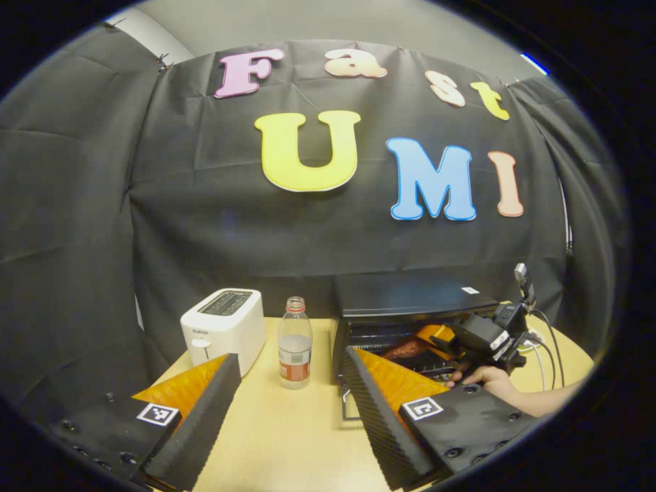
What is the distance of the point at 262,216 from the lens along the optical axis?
695 mm

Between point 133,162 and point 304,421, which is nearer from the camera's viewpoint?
point 304,421

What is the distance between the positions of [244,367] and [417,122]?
1025mm

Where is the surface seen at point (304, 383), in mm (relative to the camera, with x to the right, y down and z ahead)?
(-35, 329, 407)

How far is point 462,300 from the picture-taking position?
422mm

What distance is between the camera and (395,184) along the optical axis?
72.1 centimetres

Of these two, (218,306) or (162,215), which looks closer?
(218,306)

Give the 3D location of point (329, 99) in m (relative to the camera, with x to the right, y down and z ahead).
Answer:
(0.035, -0.595, 0.672)

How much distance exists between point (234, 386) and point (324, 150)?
0.747m

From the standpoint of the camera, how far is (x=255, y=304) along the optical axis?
505mm

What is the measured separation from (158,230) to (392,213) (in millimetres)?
813

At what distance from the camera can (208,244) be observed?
27.07 inches

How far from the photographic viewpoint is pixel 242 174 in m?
0.669

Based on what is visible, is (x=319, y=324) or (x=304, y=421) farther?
(x=319, y=324)

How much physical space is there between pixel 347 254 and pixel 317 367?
1.307 ft

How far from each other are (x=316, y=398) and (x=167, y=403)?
0.423 m

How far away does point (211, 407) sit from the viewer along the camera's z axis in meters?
0.067

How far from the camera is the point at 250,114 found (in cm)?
65.0

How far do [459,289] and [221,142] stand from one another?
0.869 m

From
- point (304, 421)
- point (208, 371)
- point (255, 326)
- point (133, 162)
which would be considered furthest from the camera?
point (133, 162)

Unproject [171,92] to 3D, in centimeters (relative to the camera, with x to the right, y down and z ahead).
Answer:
(-60.7, -76.8, 58.8)

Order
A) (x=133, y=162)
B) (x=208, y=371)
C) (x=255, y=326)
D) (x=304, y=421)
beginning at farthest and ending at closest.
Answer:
(x=133, y=162), (x=255, y=326), (x=304, y=421), (x=208, y=371)

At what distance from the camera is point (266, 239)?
0.706 m
